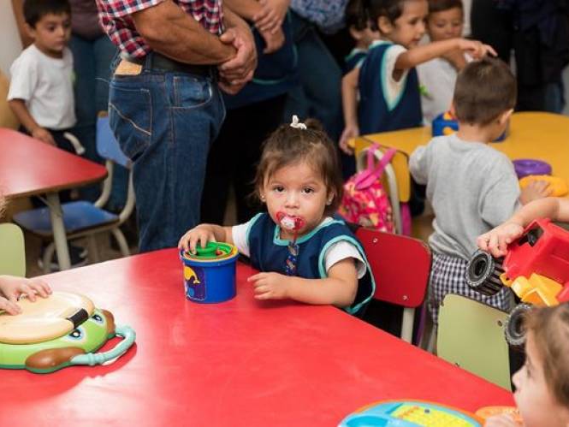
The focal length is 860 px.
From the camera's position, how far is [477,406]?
136 cm

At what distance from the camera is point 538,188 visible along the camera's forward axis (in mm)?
2532

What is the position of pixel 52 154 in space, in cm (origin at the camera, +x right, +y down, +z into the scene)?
(-87, -22, 324)

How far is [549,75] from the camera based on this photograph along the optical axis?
17.3 ft

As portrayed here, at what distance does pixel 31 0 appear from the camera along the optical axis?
4.36 m

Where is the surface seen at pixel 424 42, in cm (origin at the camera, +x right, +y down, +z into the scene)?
(92, -113, 568)

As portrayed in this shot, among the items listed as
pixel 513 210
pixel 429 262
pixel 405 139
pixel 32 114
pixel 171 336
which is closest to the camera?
pixel 171 336

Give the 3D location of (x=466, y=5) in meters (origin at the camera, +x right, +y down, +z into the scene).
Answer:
(1.23, -1.41, 5.84)

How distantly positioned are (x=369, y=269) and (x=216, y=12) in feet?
2.83

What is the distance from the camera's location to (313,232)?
2.05 m

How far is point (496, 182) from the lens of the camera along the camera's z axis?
2570 mm

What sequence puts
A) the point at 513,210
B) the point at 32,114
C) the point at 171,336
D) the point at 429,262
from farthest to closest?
1. the point at 32,114
2. the point at 513,210
3. the point at 429,262
4. the point at 171,336

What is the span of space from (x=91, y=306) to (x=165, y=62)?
932mm

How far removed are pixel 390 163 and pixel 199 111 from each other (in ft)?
2.82

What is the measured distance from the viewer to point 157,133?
2.37 m

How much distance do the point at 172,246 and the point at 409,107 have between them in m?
1.70

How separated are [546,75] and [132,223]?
265 centimetres

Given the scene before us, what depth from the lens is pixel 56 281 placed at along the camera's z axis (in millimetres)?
1938

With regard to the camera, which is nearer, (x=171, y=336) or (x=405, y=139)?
(x=171, y=336)

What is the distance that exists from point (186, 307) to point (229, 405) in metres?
0.44

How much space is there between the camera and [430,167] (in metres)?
2.77

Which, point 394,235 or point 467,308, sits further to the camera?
point 394,235

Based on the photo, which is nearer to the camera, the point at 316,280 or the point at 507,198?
the point at 316,280
